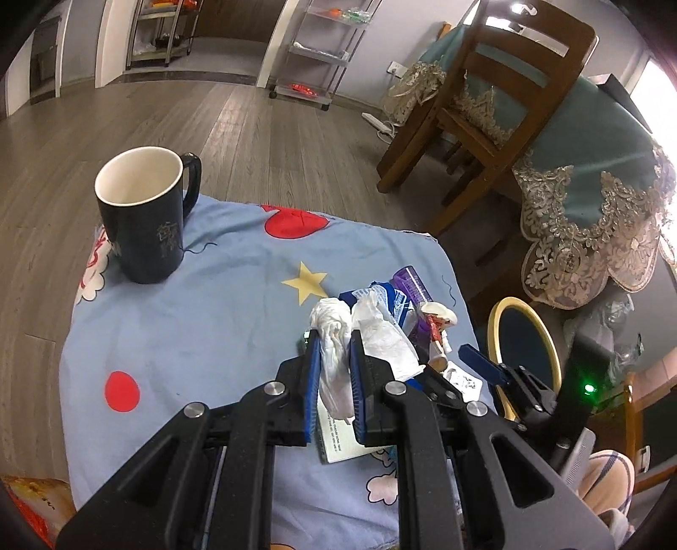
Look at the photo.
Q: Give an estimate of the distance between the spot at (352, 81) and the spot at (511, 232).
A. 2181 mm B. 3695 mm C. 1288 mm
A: C. 1288 mm
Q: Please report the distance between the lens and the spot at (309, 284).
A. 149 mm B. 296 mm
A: B. 296 mm
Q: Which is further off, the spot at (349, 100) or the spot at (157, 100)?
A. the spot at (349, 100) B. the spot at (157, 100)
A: A. the spot at (349, 100)
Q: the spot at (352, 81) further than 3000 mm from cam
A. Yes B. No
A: B. No
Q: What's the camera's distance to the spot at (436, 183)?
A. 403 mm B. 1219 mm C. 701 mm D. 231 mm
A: B. 1219 mm
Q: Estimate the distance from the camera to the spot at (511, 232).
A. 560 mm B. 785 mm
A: B. 785 mm
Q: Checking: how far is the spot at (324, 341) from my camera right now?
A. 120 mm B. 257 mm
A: A. 120 mm
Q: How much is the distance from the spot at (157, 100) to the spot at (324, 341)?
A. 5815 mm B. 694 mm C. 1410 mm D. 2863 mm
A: C. 1410 mm
